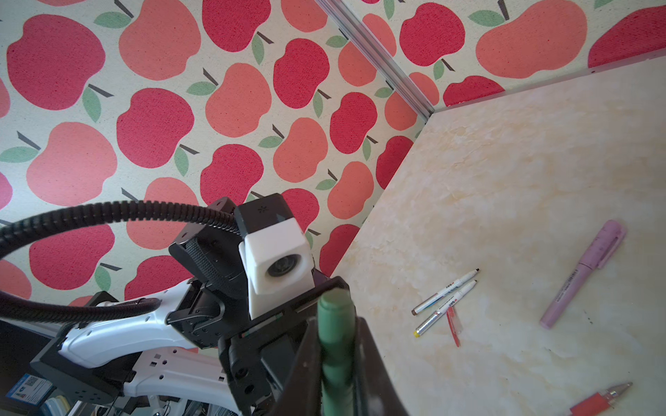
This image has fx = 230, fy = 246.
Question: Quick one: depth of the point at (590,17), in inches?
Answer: 14.5 inches.

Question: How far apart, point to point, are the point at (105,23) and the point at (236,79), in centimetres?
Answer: 26.9 centimetres or so.

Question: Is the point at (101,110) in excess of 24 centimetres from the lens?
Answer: yes

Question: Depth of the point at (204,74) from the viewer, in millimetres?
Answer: About 582 millimetres.

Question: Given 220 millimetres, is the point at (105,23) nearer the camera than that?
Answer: no

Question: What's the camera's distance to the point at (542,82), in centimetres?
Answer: Close to 48.3 centimetres.

